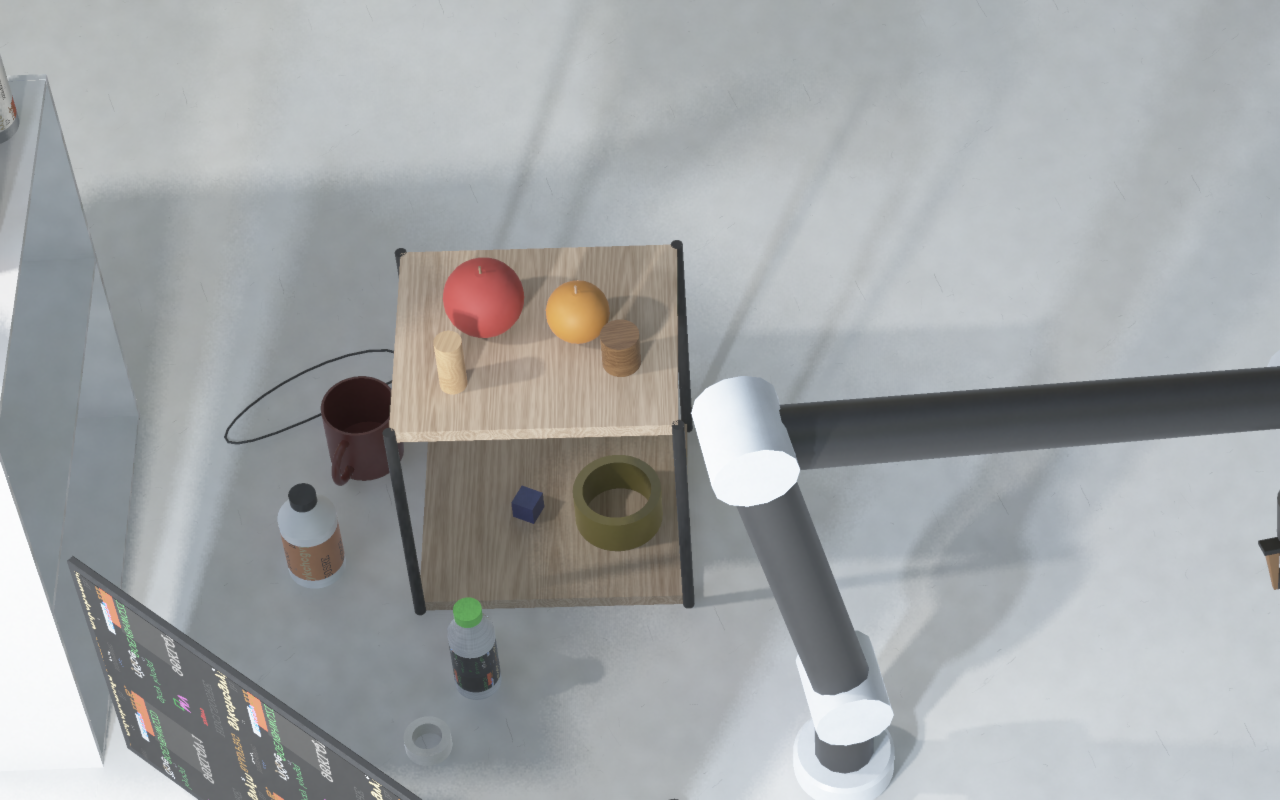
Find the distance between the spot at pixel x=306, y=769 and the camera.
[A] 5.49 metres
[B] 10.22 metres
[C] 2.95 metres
C

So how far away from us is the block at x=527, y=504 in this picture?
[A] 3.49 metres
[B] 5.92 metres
A

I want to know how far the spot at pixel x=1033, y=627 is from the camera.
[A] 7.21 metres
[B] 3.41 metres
B

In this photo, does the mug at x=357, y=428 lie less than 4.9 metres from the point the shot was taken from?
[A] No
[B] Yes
B

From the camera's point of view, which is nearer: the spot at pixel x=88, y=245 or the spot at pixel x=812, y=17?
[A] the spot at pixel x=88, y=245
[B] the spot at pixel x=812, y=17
A

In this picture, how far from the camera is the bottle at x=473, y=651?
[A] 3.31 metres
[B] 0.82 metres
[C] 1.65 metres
A

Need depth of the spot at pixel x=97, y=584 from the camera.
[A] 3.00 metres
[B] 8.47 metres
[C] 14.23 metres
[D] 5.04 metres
A

